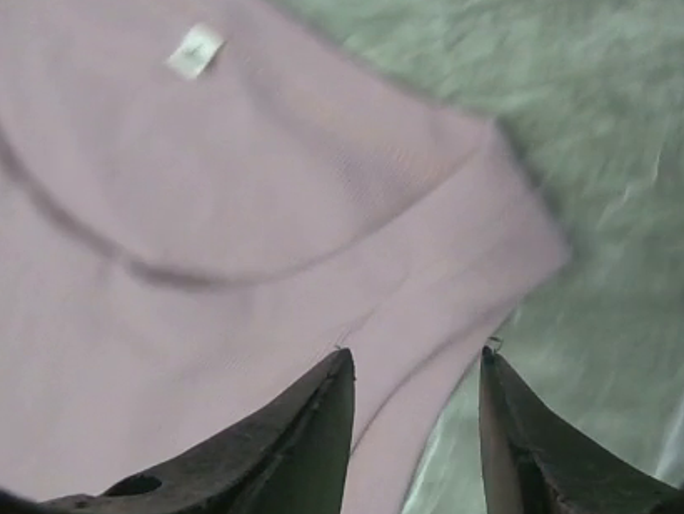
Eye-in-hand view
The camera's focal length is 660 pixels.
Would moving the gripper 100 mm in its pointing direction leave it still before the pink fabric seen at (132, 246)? no
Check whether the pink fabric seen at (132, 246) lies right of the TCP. no
